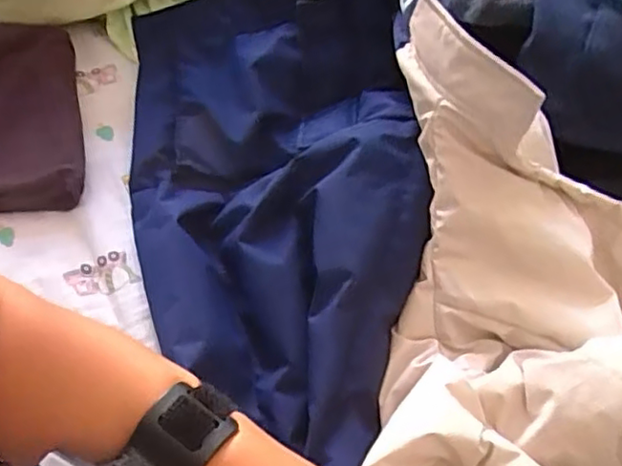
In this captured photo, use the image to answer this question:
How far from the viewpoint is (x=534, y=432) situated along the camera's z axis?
18.22 inches

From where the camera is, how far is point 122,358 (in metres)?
0.30

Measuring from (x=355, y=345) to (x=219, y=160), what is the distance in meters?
0.25

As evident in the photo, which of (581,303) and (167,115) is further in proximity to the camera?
(167,115)

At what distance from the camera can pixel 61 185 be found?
60.6 centimetres

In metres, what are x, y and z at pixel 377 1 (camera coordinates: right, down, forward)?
(0.064, -0.228, 0.661)

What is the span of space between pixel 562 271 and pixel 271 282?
0.23 meters

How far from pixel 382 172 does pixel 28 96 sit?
0.37 metres

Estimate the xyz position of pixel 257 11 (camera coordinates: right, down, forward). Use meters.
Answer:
(-0.058, -0.236, 0.700)

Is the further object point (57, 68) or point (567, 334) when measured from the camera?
point (57, 68)

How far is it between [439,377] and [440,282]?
87 millimetres

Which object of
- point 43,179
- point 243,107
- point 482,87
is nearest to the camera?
point 482,87

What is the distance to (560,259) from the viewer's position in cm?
52.3

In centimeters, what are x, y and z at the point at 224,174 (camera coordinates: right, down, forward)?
(-8.7, -5.9, 64.3)

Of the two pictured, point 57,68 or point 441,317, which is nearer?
point 441,317

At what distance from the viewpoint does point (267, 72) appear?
2.236 ft

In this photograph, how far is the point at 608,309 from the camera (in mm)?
524

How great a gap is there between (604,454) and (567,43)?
36.6cm

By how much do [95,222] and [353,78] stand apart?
0.957 feet

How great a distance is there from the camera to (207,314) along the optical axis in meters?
0.53

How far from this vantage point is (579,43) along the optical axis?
2.033 ft

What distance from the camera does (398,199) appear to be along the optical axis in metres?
0.54

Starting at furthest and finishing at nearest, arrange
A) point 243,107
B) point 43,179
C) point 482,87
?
point 243,107 > point 43,179 > point 482,87
